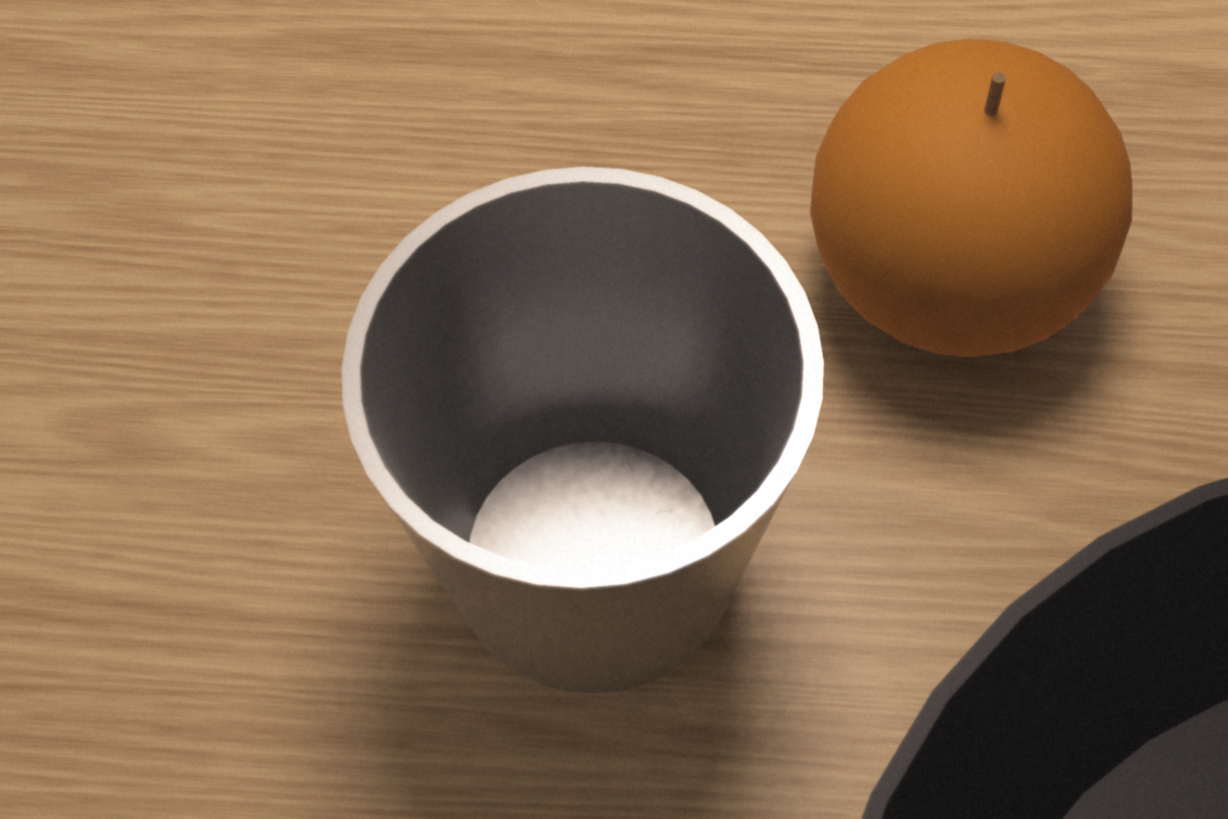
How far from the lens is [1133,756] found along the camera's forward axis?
14.84 inches

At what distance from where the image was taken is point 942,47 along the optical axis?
0.396 metres

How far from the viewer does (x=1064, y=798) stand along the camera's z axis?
370 mm

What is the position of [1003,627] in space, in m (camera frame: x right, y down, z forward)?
(0.066, 0.037, 0.345)

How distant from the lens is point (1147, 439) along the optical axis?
1.353 feet

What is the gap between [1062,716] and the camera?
36.2cm

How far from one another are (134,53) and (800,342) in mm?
202

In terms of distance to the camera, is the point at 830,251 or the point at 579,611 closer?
the point at 579,611

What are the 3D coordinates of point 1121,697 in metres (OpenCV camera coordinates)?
(0.092, 0.052, 0.369)

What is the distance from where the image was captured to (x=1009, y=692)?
35.0 centimetres

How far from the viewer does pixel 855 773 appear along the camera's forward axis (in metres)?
0.380

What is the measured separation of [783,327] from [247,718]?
0.130 m

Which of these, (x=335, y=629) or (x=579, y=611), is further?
(x=335, y=629)

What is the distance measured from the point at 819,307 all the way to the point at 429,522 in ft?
0.447

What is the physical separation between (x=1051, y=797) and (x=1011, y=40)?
0.590 feet

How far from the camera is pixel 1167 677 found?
14.66 inches

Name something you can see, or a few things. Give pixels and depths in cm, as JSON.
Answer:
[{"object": "cup", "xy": [584, 413], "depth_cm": 40.2}]
